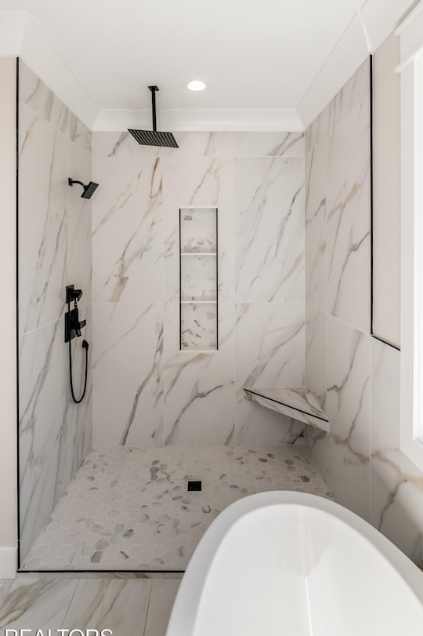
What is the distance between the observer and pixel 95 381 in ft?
9.83

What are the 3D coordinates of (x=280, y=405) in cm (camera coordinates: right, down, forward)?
(44, 55, 267)

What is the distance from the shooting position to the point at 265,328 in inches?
117

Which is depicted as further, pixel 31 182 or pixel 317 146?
pixel 317 146

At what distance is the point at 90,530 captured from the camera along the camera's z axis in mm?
2149

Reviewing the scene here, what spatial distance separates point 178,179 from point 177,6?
1319 mm

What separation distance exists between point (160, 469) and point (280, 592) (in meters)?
1.35

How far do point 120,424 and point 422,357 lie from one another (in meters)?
2.22

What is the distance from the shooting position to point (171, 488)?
2.52m

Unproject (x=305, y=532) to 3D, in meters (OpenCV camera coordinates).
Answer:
(0.34, 0.76, 1.53)

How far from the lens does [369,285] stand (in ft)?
5.91

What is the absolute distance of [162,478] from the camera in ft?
8.63

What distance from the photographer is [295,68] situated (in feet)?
6.95

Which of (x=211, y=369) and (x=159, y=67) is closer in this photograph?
(x=159, y=67)

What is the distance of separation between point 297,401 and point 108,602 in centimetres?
153

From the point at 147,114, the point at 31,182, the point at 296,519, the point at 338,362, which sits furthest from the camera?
the point at 147,114

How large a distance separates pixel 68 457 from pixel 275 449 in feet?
4.64

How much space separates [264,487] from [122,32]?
2.51 meters

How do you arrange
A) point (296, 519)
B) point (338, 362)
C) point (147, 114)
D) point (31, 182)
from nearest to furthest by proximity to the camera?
point (296, 519)
point (31, 182)
point (338, 362)
point (147, 114)

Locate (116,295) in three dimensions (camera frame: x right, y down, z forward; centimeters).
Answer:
(-68, -17, 294)

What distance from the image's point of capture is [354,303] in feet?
6.53

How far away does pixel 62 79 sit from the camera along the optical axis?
2093 millimetres

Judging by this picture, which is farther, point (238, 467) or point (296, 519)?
point (238, 467)
